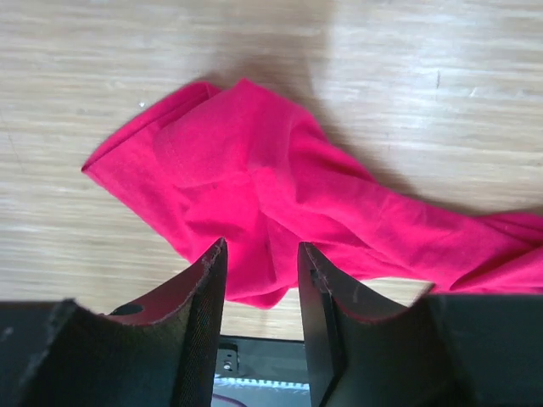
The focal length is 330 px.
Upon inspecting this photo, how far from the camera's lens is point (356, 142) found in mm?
241

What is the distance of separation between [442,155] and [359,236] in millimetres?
88

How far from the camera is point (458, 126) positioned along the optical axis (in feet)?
0.752

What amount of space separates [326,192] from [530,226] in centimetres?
18.8

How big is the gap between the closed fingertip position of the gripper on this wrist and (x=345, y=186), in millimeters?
83

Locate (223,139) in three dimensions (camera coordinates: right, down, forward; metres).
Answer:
(-0.029, -0.039, 0.198)

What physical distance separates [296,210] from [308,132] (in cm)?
6.1

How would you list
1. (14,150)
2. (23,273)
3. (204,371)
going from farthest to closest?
1. (23,273)
2. (14,150)
3. (204,371)

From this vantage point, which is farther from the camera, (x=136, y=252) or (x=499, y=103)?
(x=136, y=252)

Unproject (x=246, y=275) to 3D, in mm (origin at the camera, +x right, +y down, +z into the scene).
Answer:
(-23, 63, 299)

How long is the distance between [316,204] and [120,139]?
156 mm

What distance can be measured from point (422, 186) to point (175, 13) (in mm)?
212

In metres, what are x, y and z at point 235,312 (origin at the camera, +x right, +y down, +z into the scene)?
(-0.043, 0.124, 0.387)

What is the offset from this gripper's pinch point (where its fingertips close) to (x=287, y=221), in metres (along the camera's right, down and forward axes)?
(0.014, -0.006, 0.092)

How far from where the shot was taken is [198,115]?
20.1 centimetres

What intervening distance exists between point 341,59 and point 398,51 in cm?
3.4

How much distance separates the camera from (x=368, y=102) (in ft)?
0.728

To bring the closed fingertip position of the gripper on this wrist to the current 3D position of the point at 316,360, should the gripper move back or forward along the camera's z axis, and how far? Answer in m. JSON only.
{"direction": "back", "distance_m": 0.055}

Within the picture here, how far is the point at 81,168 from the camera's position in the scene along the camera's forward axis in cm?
26.9

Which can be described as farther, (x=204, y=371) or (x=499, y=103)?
(x=499, y=103)

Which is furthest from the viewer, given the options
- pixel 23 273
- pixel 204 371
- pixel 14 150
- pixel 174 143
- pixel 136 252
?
pixel 23 273

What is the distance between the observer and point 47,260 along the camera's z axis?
1.134 ft

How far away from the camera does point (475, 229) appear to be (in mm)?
260

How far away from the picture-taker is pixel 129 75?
0.720 ft

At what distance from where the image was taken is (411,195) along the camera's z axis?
0.268m

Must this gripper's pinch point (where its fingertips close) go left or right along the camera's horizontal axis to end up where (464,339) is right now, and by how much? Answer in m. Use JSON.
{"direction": "right", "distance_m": 0.022}

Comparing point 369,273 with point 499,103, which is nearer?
point 499,103
